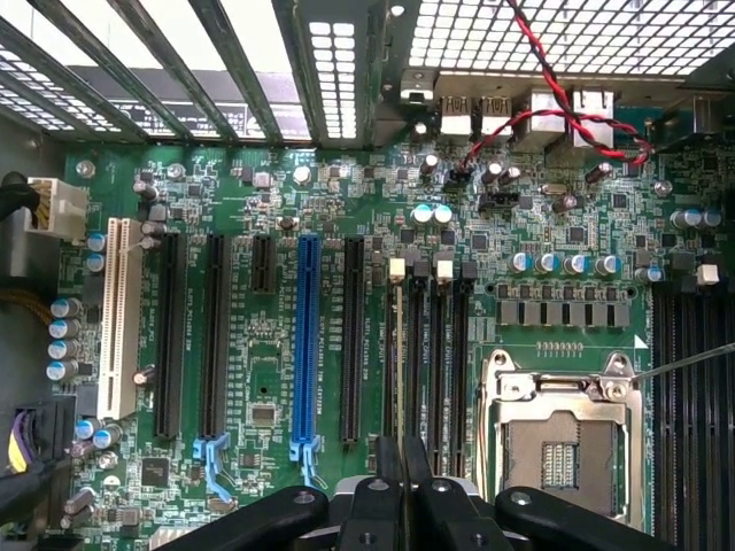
Pixel (551, 484) lies at roughly 203 millimeters from the camera.
Judging by eye, pixel (199, 526) is 199 millimeters from the camera.
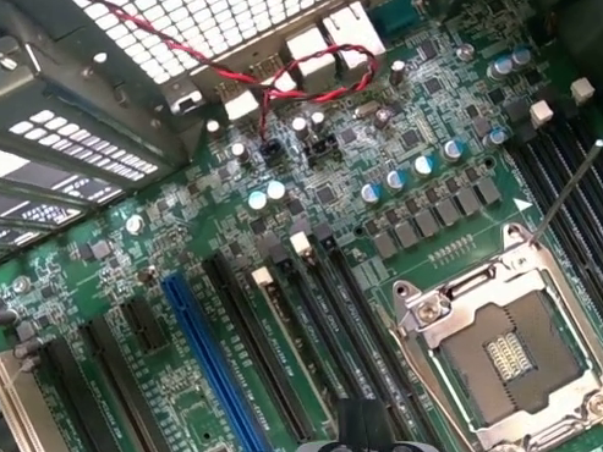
The motherboard @ (437, 70) lies at roughly 220 millimeters from the camera.
Judging by eye, pixel (94, 49) is 150 millimeters from the camera.
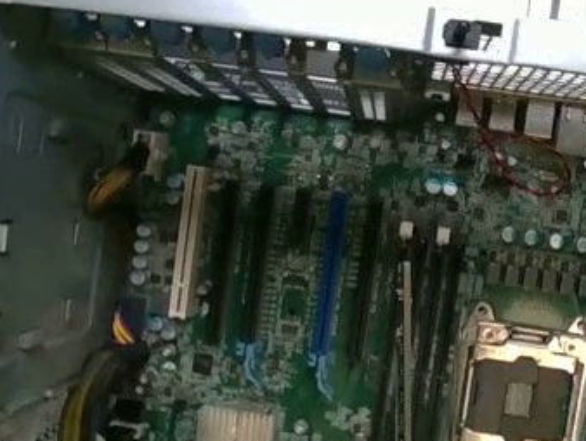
Pixel (541, 417) lies at roughly 371 millimeters from the camera.
Judging by eye, pixel (7, 426) is 312 millimeters from the camera.
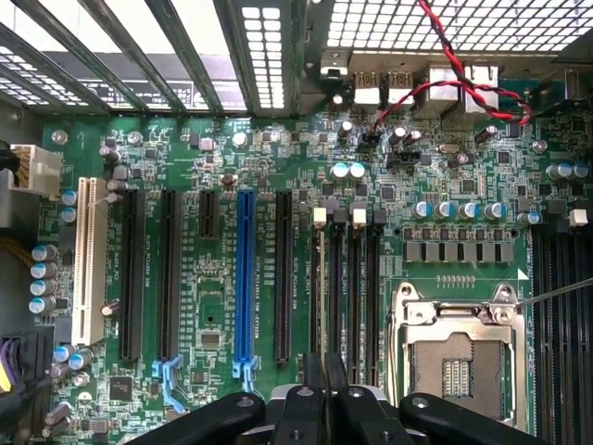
Pixel (36, 92) lies at roughly 175 millimeters from the camera.
Judging by eye, the white end clip @ (321, 216) is 185 millimeters from the camera.
